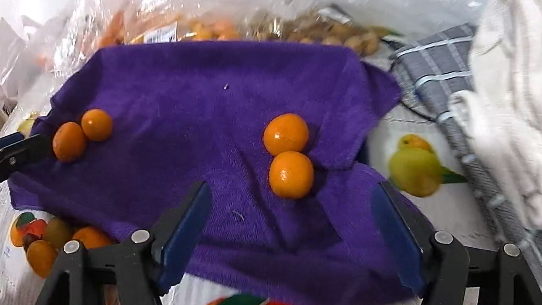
In terms of distance to the camera, which is greater: the purple towel or the smaller orange fruit seen at (x=292, y=173)? Answer in a sentence.
Answer:
Comparing how far the purple towel and the smaller orange fruit seen at (x=292, y=173) are from the camera, the farther is the purple towel.
Estimate how far from the lens the grey checked cloth is. Answer in meters. Answer in a sentence.
Answer:
Judging by eye, the grey checked cloth is 0.229 m from the camera.
Not the length, the width: how wide is the smaller orange fruit seen at (x=292, y=173) (meters)? Answer in a sentence.
Answer:
Measured across, the smaller orange fruit seen at (x=292, y=173) comes to 0.029 m.
